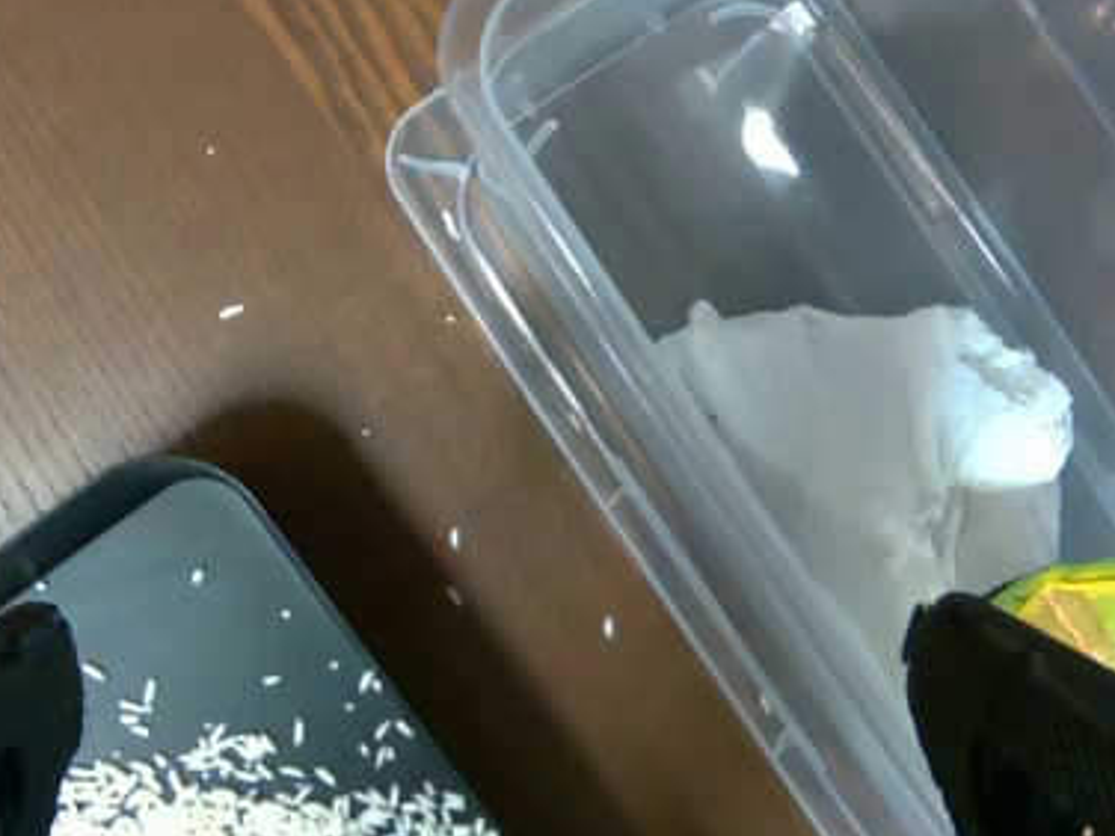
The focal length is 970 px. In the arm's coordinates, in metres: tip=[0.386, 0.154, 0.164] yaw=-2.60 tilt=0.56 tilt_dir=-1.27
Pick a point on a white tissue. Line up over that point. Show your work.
White tissue: pixel (891, 425)
Spot straight below the gripper: (390, 485)
Gap right in the image: about 0.129 m
Gap up in the image: about 0.018 m
Image right, in the arm's axes = (cos(yaw), sin(yaw)) = (cos(-2.60), sin(-2.60)) = (-0.857, -0.516)
Image up, in the arm's axes = (-sin(yaw), cos(yaw)) = (0.516, -0.857)
Move = gap right * image right + gap up * image up = 0.129 * (-0.857, -0.516) + 0.018 * (0.516, -0.857) = (-0.101, -0.082) m
Target = tip + move = (0.386, 0.154) + (-0.101, -0.082) = (0.285, 0.072) m
Length of the move = sqrt((-0.101)^2 + (-0.082)^2) = 0.130 m
Lined up to begin with (within 0.02 m)? 0.130 >= 0.02, so no
